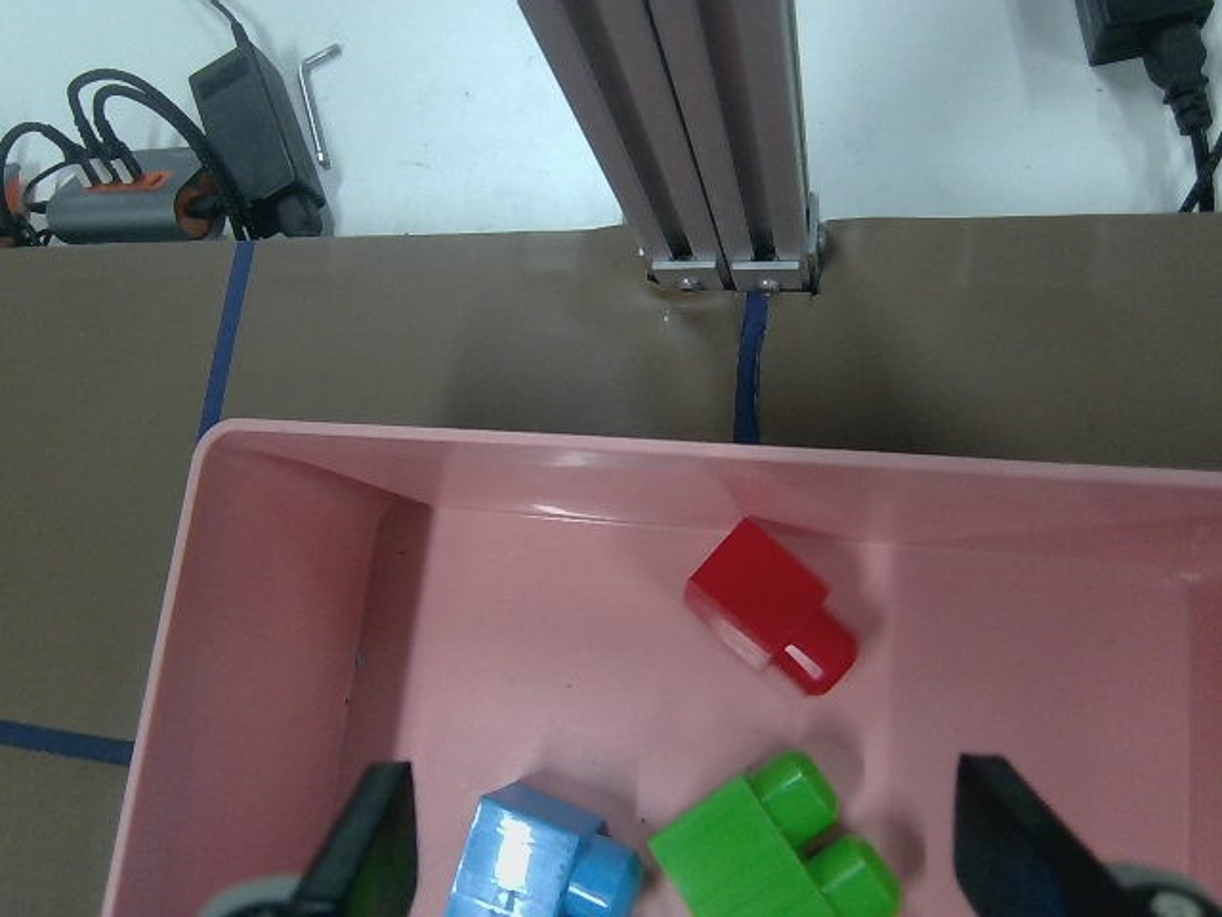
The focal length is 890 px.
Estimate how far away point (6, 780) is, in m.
0.40
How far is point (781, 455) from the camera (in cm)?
23.3
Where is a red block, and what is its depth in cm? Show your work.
Location: (753, 591)
Edges: (710, 555), (842, 673)
Size in the image = √((842 − 710)² + (673 − 555)²) = 177 px
Actual size ≈ 6.0 cm
Distance = focal length × actual size / size in the image = 890 × 6.0 / 177 = 30.2 cm
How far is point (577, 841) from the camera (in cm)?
29.5
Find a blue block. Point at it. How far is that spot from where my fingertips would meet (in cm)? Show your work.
Where the fingertips would meet: pixel (680, 778), depth ≈ 16.0 cm
Blue block: pixel (541, 858), depth ≈ 29.7 cm
Forward = object depth − fingertip depth = 29.7 − 16.0 = 13.7 cm
Right of the fingertips ≈ -3.6 cm
Down from the fingertips ≈ 7.6 cm
Total distance = √(forward² + right² + down²) = √(13.7² + (-3.6)² + 7.6²) = 16.1 cm
